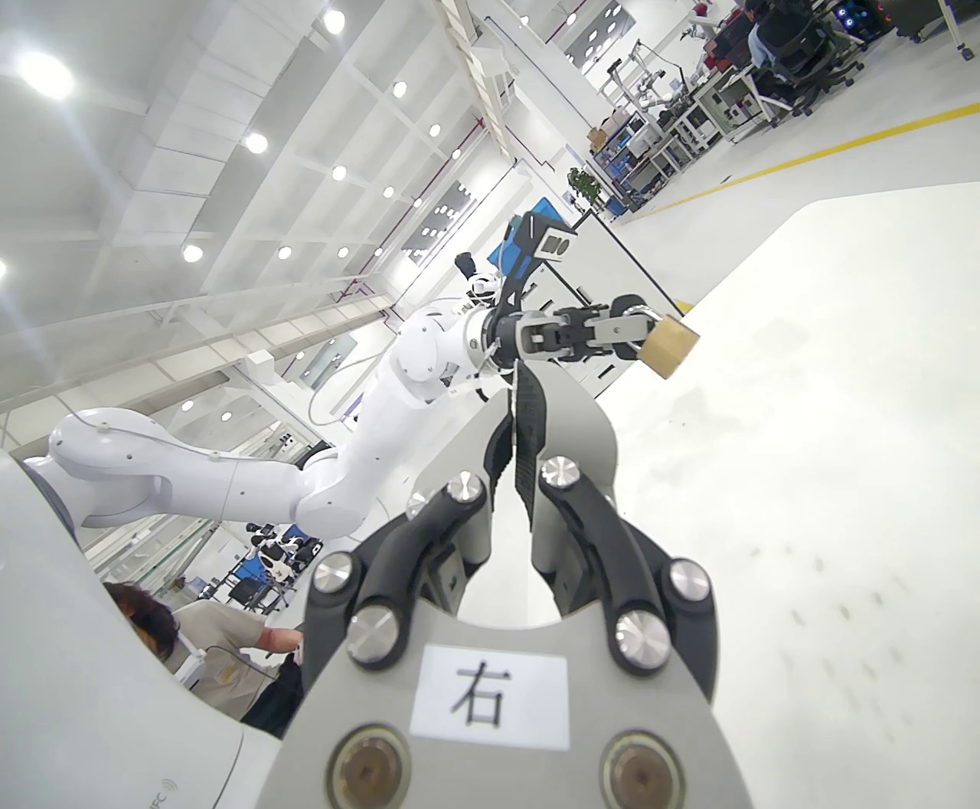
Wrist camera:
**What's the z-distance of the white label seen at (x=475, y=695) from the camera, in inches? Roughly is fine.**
About 2 in

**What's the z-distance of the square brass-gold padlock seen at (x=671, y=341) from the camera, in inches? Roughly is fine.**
About 12 in

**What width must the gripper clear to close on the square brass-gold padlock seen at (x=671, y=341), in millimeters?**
About 33 mm

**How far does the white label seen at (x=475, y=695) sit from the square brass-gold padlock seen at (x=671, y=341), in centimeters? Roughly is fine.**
About 29 cm

